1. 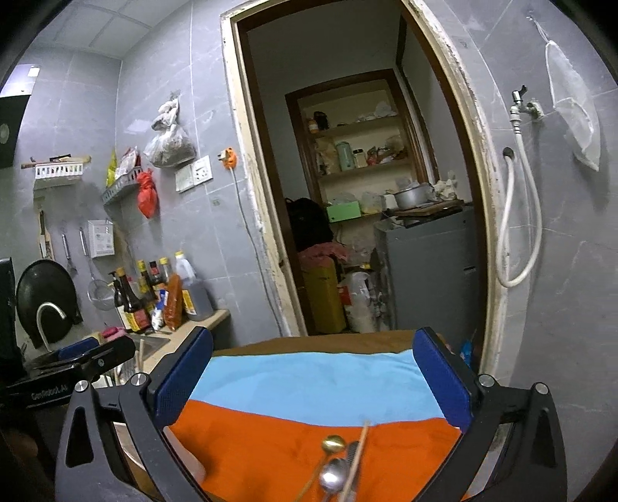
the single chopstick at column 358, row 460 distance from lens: 19.6 centimetres
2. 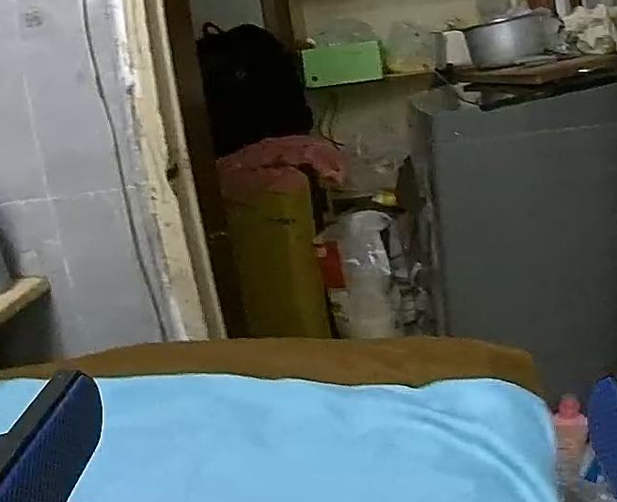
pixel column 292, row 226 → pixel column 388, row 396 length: 127.6 centimetres
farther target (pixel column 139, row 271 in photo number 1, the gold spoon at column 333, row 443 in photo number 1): pixel column 139, row 271 in photo number 1
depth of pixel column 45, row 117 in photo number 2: 75.0 centimetres
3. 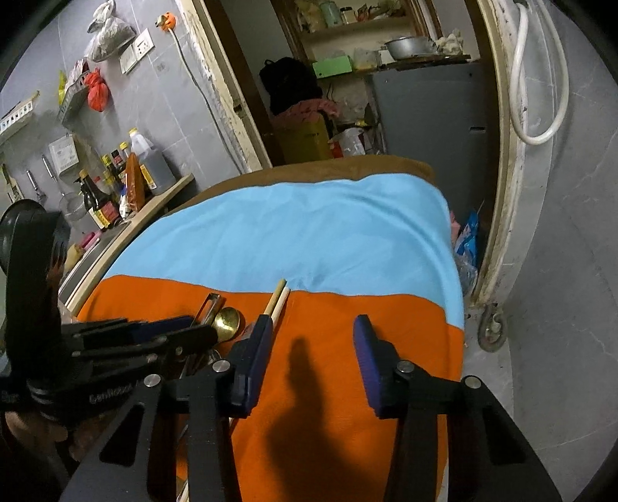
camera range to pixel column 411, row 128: 73.1 centimetres
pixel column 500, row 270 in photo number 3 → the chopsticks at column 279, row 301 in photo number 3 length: 84.7 centimetres
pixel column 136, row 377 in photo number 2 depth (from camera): 47.5 centimetres
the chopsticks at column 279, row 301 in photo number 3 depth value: 16.6 centimetres
